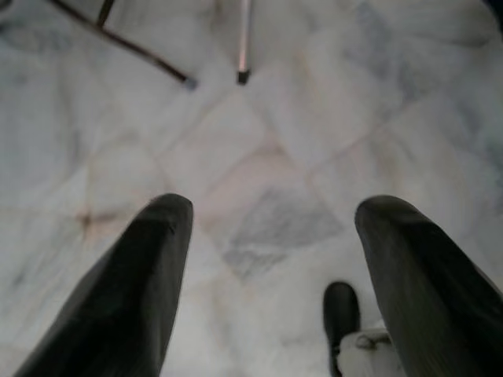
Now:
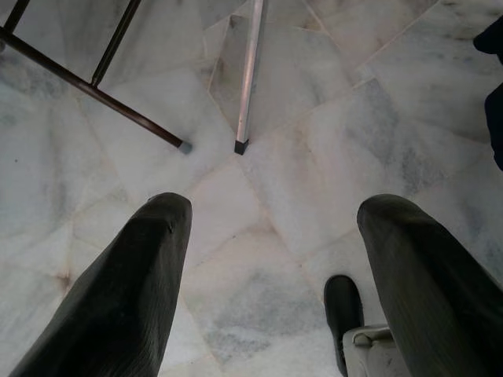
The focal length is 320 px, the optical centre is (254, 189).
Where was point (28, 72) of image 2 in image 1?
[35, 34]
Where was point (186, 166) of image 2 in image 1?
[192, 100]
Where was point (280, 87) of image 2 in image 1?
[276, 20]
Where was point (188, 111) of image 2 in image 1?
[190, 51]
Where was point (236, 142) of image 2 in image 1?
[239, 74]
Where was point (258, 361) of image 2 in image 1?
[276, 273]
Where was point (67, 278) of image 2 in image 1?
[87, 218]
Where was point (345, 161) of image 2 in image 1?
[344, 80]
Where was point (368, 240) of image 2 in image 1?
on the gripper
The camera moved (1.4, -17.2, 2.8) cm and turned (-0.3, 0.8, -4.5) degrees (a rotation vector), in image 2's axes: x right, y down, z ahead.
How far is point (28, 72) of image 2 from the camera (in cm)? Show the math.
In image 1: (35, 34)
Lens distortion: small
Corrected for the turn = (35, 34) rotated by (0.3, -0.8, 4.5) degrees = (41, 13)
Shift in y = 13 - 72 = -59 px
Pixels from centre = 13 - 189 = -176 px
Depth = (focal length × move down - pixels from centre × move ahead) / shift = (320 × (-17.2) - (-176) × 2.8) / (-59) = (-5504 - (-492.8)) / (-59) = -5011.2 / (-59) = 84.9 cm
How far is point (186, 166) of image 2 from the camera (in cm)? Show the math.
In image 1: (192, 100)
Lens distortion: small
Corrected for the turn = (192, 100) rotated by (0.3, -0.8, 4.5) degrees = (195, 93)
Shift in y = 93 - 166 = -73 px
Pixels from centre = 93 - 189 = -96 px
Depth = (focal length × move down - pixels from centre × move ahead) / shift = (320 × (-17.2) - (-96) × 2.8) / (-73) = (-5504 - (-268.8)) / (-73) = -5235.2 / (-73) = 71.7 cm
